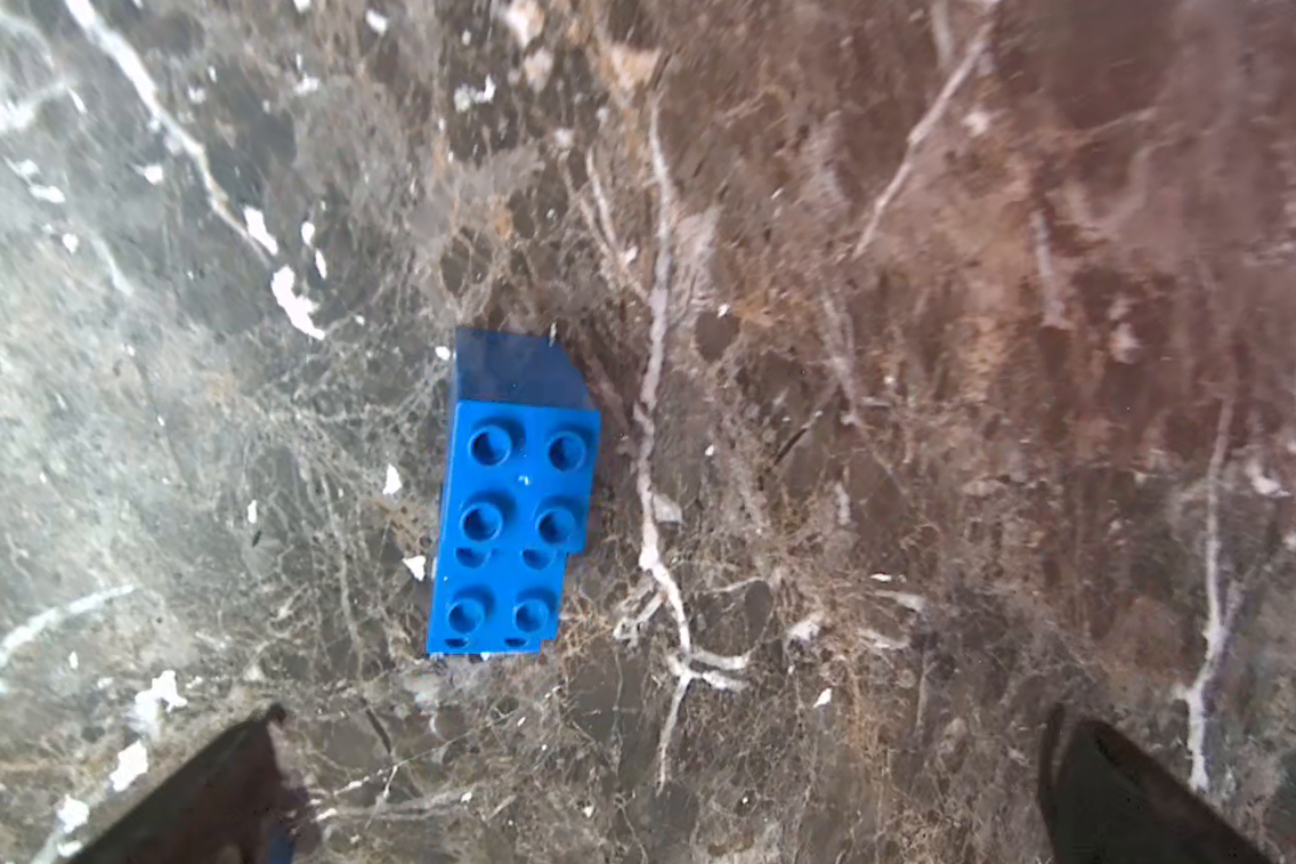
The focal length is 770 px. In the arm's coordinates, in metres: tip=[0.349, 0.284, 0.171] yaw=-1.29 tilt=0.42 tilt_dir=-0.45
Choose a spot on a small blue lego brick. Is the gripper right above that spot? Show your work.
Small blue lego brick: at (524, 412)
Where the gripper would land: (563, 500)
Offset right in the picture ≈ -0.009 m
Offset up in the picture ≈ 0.020 m
Picture right, in the arm's axes = (cos(yaw), sin(yaw)) = (cos(-1.29), sin(-1.29)) = (0.277, -0.961)
Picture up, in the arm's axes = (-sin(yaw), cos(yaw)) = (0.961, 0.277)
Move = offset right × picture right + offset up × picture up = -0.009 × (0.277, -0.961) + 0.020 × (0.961, 0.277) = (0.017, 0.014) m
New position = tip + move = (0.349, 0.284) + (0.017, 0.014) = (0.366, 0.298) m
Length of the move = √(0.017² + 0.014²) = 0.022 m
Lined up (within 0.02 m)? 0.022 ≥ 0.02, so no
